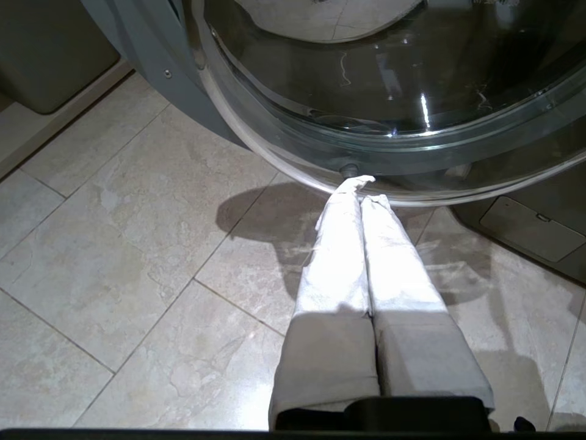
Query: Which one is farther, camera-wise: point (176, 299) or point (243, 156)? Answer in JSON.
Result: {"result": "point (243, 156)"}
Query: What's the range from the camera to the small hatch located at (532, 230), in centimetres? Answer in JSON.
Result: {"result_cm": 68.8}
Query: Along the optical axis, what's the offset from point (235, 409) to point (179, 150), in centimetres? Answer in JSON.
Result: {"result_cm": 26.2}
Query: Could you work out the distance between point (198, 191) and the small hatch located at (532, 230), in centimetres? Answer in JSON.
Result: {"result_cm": 66.0}
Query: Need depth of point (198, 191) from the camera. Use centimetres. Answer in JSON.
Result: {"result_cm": 86.8}
